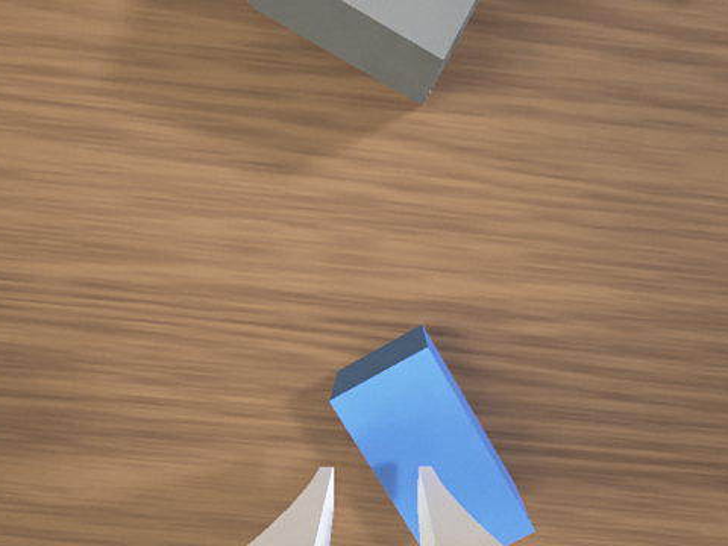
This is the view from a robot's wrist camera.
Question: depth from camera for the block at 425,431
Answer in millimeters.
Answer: Approx. 127 millimeters

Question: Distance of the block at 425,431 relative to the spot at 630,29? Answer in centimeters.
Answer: Approx. 11.6 centimeters

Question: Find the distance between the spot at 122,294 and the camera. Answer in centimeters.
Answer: Approx. 14.6 centimeters

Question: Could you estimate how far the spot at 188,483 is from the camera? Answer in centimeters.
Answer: Approx. 15.5 centimeters

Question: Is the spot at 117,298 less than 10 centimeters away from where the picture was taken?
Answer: No

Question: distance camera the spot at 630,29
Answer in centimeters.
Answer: Approx. 12.7 centimeters

